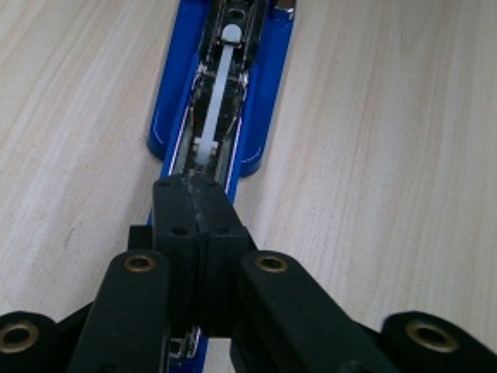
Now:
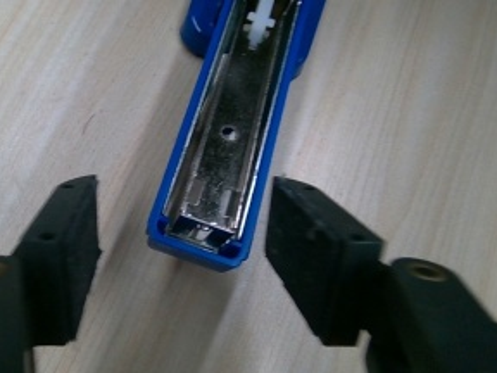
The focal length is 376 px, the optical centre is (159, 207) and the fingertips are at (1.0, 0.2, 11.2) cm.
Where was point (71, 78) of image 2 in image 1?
[53, 196]
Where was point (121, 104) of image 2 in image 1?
[98, 215]
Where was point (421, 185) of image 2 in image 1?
[387, 261]
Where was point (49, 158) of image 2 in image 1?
[36, 273]
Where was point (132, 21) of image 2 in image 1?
[104, 136]
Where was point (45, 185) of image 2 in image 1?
[34, 299]
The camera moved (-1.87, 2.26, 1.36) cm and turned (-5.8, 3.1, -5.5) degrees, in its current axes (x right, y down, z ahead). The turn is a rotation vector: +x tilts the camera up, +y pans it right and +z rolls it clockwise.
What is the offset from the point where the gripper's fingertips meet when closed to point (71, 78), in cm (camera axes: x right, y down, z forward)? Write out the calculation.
Same point in image 1: (53, 196)
Lens distortion: small
Corrected for the turn = (53, 196) rotated by (5.8, -3.1, 5.5) degrees = (33, 146)
Disparity in y = 146 - 78 = 68 px
Pixels from centre = 146 - 207 = -61 px
Depth = (focal length × move down - pixels from centre × move ahead) / disparity = (376 × 2.26 - (-61) × 1.36) / 68 = (849.76 - (-82.96)) / 68 = 932.72 / 68 = 13.7 cm
Right of the camera = (x - centre x) × depth / focal length = (71 - 159) × 13.7 / 376 = -3.2 cm
Down from the camera = (y - centre y) × depth / focal length = (78 - 207) × 13.7 / 376 = -4.7 cm
From the fingertips = (right, down, depth) - fingertips = (-3.2, -4.7, 13.7) - (1.0, 0.2, 11.2) = (-4.2, -4.9, 2.5) cm
If I closed now, would that point be between the fingertips? no
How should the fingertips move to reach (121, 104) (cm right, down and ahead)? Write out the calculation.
Same point in image 1: (98, 215)
Lens distortion: small
Corrected for the turn = (98, 215) rotated by (5.8, -3.1, 5.5) degrees = (78, 170)
Disparity in y = 170 - 104 = 66 px
Pixels from centre = 170 - 207 = -37 px
Depth = (focal length × move down - pixels from centre × move ahead) / disparity = (376 × 2.26 - (-37) × 1.36) / 66 = (849.76 - (-50.32)) / 66 = 900.08 / 66 = 13.6 cm
Right of the camera = (x - centre x) × depth / focal length = (121 - 159) × 13.6 / 376 = -1.4 cm
Down from the camera = (y - centre y) × depth / focal length = (104 - 207) × 13.6 / 376 = -3.7 cm
From the fingertips = (right, down, depth) - fingertips = (-1.4, -3.7, 13.6) - (1.0, 0.2, 11.2) = (-2.4, -3.9, 2.4) cm
If I closed now, would that point be between the fingertips? no
